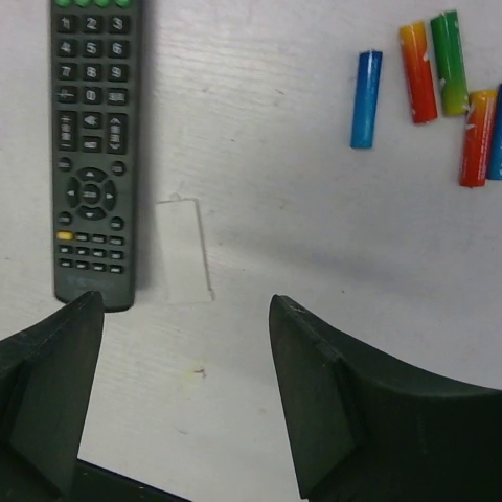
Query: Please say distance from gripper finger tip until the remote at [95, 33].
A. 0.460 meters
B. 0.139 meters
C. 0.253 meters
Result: B
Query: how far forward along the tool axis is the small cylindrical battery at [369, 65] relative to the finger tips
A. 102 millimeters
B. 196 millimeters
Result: A
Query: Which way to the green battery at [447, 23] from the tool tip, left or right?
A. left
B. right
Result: B
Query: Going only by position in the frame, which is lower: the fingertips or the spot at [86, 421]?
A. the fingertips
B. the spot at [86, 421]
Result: B
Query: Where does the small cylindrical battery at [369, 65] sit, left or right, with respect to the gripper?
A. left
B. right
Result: B
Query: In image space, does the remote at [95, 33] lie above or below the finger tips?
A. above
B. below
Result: A
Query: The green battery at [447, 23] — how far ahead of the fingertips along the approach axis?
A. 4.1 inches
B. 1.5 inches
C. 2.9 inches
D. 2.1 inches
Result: A
